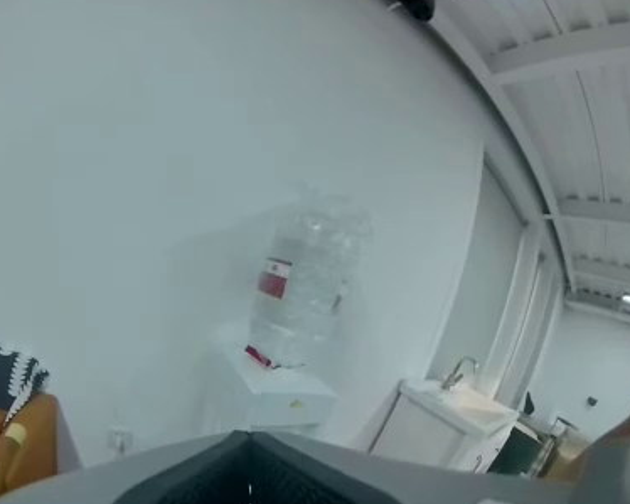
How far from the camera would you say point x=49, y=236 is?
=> 49.7 centimetres
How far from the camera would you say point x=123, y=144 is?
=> 61.9 centimetres
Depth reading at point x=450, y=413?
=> 105.3 centimetres
